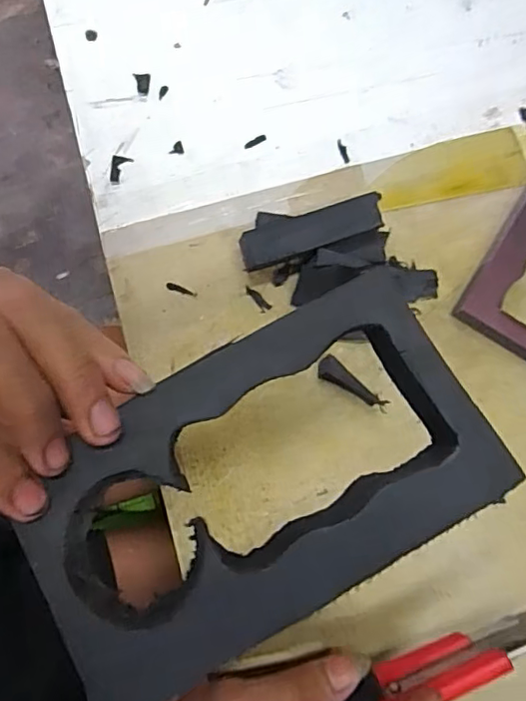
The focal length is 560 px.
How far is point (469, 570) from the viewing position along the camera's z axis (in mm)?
347

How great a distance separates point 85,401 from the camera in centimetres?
16.1

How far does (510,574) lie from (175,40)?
397 millimetres

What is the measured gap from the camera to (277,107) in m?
0.378

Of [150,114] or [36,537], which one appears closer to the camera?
[36,537]

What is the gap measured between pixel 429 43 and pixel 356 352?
0.734ft

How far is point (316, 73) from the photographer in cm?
38.2

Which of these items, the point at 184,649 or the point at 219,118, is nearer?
the point at 184,649

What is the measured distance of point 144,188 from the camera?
0.362 metres

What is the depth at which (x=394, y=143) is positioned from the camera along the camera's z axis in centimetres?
37.9

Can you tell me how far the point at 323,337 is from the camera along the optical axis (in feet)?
0.613

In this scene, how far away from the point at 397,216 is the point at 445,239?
3.3 centimetres

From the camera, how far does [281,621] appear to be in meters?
0.171

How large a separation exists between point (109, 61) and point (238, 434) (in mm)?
271

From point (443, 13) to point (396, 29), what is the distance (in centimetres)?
3.6

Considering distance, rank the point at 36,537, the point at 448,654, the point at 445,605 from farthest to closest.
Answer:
the point at 445,605 → the point at 448,654 → the point at 36,537

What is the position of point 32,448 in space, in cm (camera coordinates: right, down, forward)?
(-6.7, 2.7, 15.6)

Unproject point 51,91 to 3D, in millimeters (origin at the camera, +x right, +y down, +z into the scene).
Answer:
(-434, -531, 1065)

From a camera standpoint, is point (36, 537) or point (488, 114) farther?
point (488, 114)

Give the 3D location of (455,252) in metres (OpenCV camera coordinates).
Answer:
(0.119, -0.065, 0.372)

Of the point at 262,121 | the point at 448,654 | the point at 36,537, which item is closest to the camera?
the point at 36,537

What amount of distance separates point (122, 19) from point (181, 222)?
160 millimetres

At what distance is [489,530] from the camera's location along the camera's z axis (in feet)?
1.159
